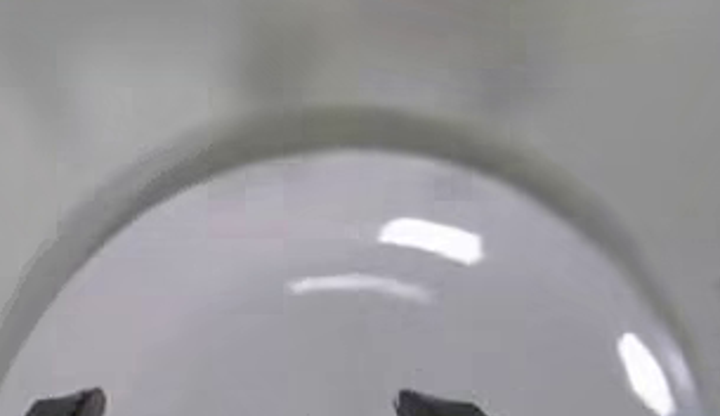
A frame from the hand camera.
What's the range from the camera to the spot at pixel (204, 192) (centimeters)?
Maybe 31.9 cm.

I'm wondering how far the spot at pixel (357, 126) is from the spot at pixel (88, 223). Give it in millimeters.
About 130 mm apart.

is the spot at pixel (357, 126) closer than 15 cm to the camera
no

